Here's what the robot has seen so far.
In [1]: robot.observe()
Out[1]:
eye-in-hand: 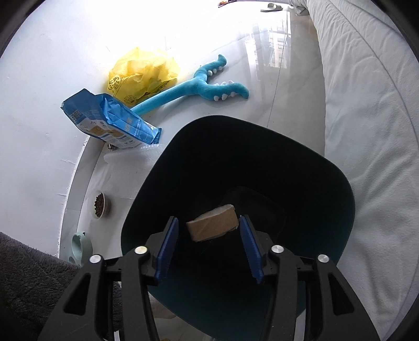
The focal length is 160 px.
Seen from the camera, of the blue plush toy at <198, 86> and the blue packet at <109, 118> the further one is the blue plush toy.
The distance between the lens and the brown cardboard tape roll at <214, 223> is 11 cm.
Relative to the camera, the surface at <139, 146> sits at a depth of 53 cm.
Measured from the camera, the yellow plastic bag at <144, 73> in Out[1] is 53 cm away.
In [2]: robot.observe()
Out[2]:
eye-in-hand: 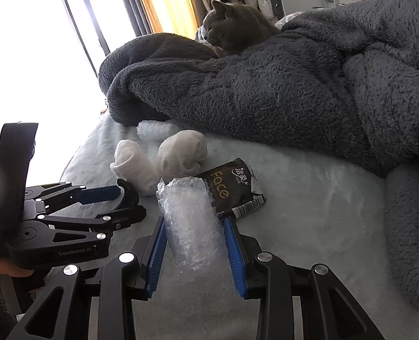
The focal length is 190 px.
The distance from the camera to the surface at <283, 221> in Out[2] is 15 cm.
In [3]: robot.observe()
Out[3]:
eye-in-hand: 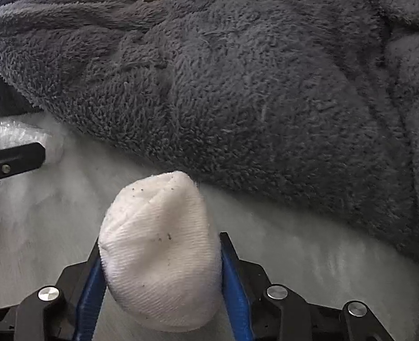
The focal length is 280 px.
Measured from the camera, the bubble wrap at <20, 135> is 18 cm away.
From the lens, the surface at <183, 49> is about 19 cm away.
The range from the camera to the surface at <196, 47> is 19 cm.
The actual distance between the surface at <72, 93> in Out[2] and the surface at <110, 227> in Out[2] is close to 196 cm.
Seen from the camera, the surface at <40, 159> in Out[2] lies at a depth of 97 cm.
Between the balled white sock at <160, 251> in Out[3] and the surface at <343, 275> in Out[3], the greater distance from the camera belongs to the surface at <343, 275> in Out[3].
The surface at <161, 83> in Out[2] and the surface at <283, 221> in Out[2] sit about 26 cm from each other.
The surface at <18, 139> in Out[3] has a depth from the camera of 18 cm.
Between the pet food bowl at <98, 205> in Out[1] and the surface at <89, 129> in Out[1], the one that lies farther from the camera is the pet food bowl at <98, 205> in Out[1].
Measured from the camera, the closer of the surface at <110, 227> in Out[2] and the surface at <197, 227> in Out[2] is the surface at <197, 227> in Out[2].
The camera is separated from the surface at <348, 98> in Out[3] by 15 cm.
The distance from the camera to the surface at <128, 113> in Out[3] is 18 cm.
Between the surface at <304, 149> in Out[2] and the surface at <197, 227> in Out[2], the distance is 18 cm.
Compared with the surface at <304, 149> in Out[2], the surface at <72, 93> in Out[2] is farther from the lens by 121 cm.
